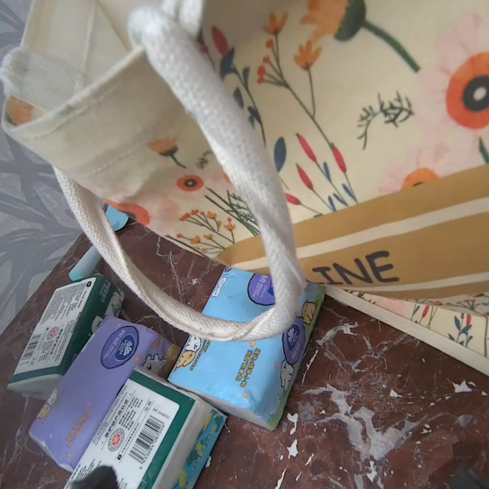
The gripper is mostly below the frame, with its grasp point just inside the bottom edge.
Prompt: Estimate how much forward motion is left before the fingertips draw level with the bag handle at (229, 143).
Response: about 52 mm

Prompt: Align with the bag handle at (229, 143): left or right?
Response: left

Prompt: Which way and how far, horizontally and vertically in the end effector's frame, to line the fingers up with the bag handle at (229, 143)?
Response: 17 mm to the left and 79 mm up

